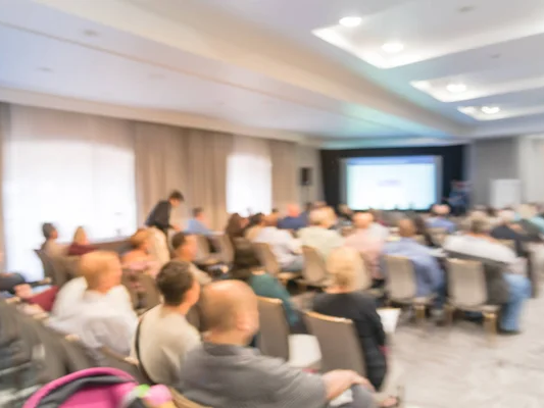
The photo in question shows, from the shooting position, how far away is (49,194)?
776 cm

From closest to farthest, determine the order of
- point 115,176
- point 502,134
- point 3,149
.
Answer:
point 3,149 → point 115,176 → point 502,134

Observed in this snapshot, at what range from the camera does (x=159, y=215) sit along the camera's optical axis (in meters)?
7.56

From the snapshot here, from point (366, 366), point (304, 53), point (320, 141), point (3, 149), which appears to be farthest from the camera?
point (320, 141)

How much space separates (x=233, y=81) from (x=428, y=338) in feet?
12.8

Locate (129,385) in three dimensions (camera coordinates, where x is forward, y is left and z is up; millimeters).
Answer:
(1392, 445, -564)

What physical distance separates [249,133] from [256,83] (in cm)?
549

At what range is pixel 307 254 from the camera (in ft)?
19.5

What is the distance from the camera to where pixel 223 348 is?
5.45 ft

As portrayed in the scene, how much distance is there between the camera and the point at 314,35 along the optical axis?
487 cm

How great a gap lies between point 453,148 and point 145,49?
11.5 meters

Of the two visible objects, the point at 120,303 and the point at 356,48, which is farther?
the point at 356,48

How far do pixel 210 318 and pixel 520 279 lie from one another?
4.33 m

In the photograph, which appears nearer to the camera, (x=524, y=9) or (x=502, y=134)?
(x=524, y=9)

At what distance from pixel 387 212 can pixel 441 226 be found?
3.77 meters

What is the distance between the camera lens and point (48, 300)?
3.72m

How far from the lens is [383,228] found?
7.06 metres

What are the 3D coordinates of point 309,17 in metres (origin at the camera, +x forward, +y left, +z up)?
(4.34, -0.37, 1.82)

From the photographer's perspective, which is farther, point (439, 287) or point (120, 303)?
point (439, 287)

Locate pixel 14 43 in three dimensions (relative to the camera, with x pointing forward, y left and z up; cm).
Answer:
(435, 249, 156)

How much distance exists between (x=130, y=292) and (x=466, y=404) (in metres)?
3.00

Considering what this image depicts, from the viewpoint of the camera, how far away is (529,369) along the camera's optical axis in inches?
153

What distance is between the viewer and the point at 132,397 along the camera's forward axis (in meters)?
1.32
